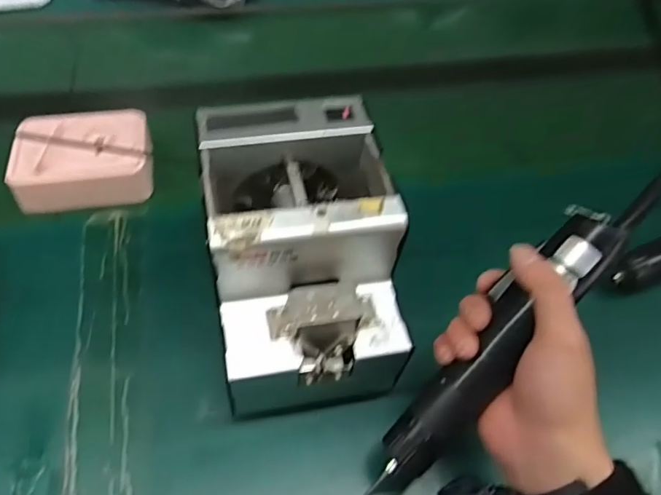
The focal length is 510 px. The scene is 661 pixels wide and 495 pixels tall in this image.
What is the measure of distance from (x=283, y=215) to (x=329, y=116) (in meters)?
0.098

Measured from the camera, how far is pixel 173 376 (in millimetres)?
397

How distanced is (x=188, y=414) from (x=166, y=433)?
0.065ft

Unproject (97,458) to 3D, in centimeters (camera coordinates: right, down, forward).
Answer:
(-16.5, 15.0, 35.7)

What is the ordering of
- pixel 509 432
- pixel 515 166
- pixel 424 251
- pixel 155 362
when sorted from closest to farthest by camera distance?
pixel 509 432, pixel 155 362, pixel 515 166, pixel 424 251

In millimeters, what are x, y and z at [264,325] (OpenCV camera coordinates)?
(-44, 52, 342)

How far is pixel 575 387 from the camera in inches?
11.57

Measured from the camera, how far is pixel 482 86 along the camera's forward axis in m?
0.658

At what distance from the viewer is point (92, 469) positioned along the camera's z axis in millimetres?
353

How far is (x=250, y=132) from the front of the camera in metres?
0.353

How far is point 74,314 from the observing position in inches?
16.61

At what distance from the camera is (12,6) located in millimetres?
706

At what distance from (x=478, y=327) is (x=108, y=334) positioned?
11.35 inches

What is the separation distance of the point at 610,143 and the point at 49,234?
1.744 feet

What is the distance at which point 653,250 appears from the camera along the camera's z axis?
488 mm

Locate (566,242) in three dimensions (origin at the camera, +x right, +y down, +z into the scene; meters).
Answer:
(0.145, -0.003, 0.324)

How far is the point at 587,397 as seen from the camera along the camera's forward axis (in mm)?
297

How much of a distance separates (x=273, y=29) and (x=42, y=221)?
0.472m

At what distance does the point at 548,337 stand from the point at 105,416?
310mm

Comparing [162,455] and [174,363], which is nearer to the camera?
[162,455]

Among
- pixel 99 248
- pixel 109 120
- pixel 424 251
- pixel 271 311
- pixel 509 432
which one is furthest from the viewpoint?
pixel 424 251

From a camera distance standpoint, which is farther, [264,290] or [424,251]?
[424,251]
